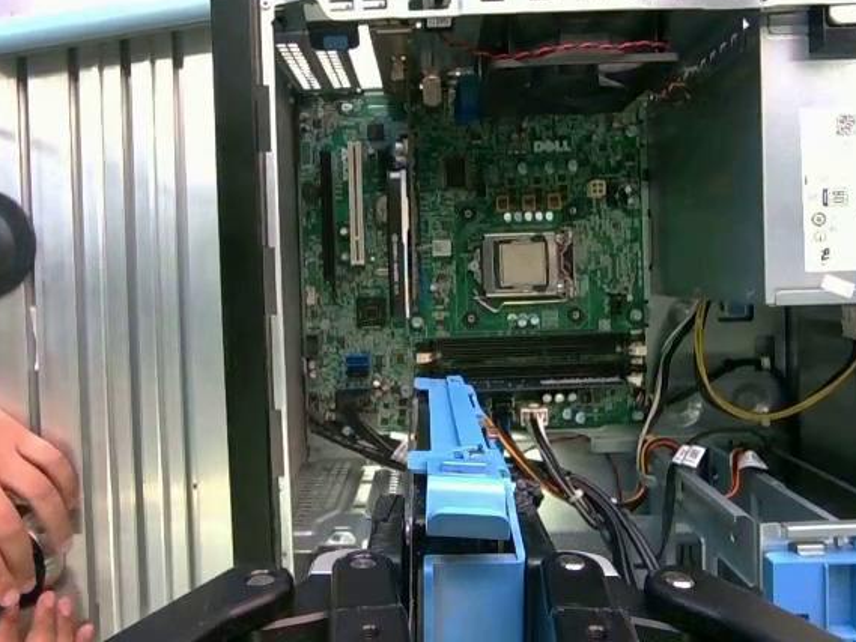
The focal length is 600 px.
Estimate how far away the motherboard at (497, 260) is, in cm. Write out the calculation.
Physical span ≈ 24.4 cm
Edges: (303, 263), (645, 258)
Apparent span = √((645 - 303)² + (263 - 258)²) = 342 px
Distance = focal length × physical span / apparent span = 600 × 24.4 / 342 = 42.8 cm
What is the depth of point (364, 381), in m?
0.426
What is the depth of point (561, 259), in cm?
41.9
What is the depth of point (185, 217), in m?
0.445
